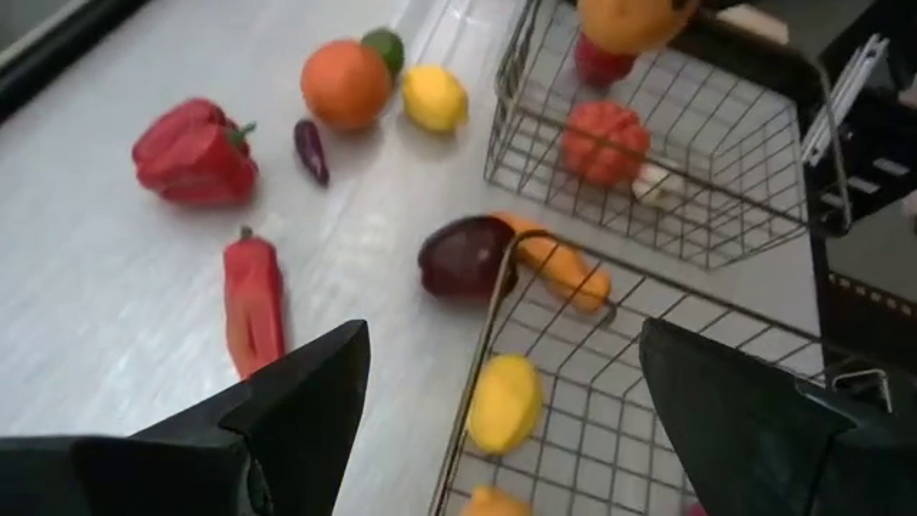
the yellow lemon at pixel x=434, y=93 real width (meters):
0.058
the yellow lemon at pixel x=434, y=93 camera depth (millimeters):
416
